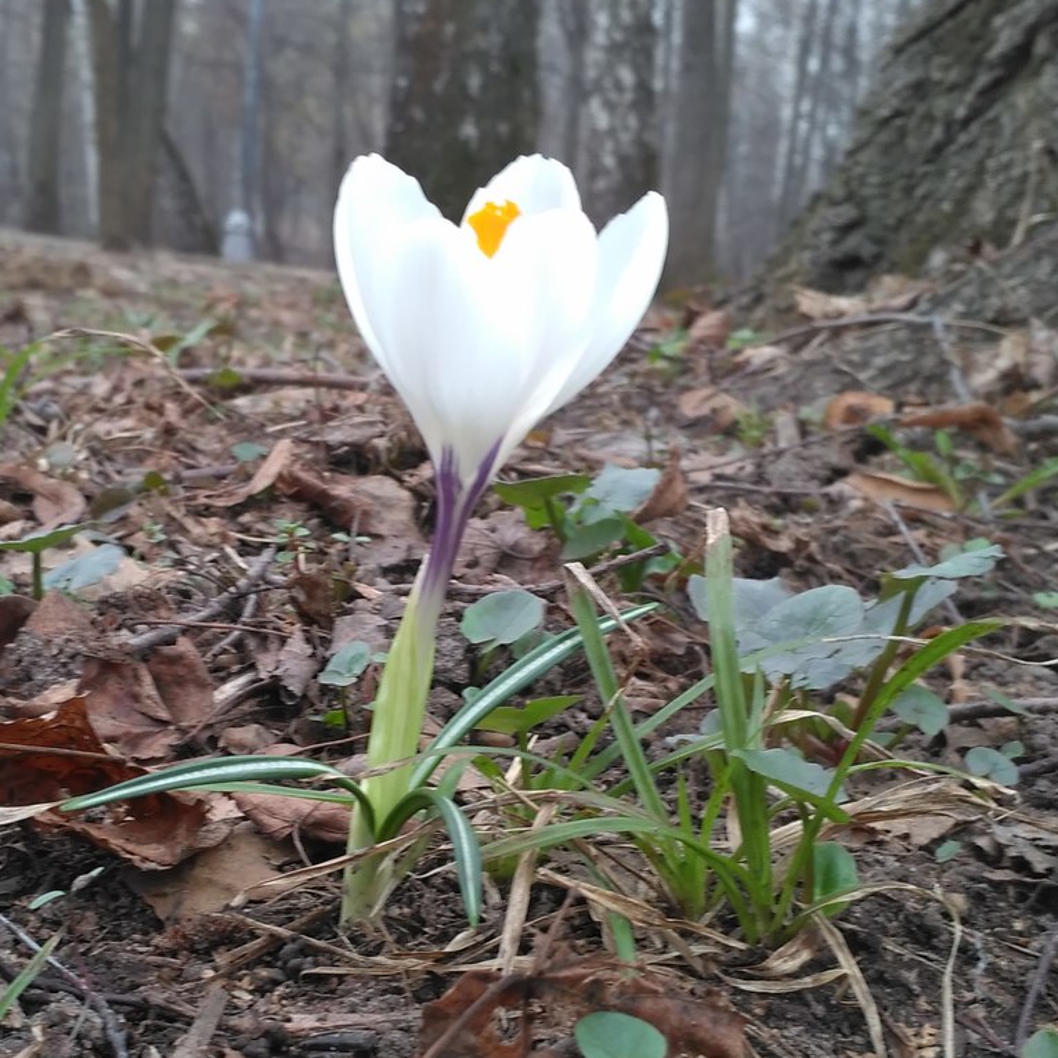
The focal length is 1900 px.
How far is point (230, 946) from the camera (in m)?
0.28
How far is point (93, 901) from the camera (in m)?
0.29
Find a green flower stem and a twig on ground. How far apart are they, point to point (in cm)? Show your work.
Green flower stem: pixel (393, 753), depth ≈ 26.5 cm
Twig on ground: pixel (1018, 1026), depth ≈ 27.5 cm
Gap across the image ≈ 9.9 cm
Depth gap = 27.5 − 26.5 = 1.0 cm
Total distance = √(gap across the image² + depth gap²) = √(9.9² + 1.0²) = 10.0 cm
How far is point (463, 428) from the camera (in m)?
0.26
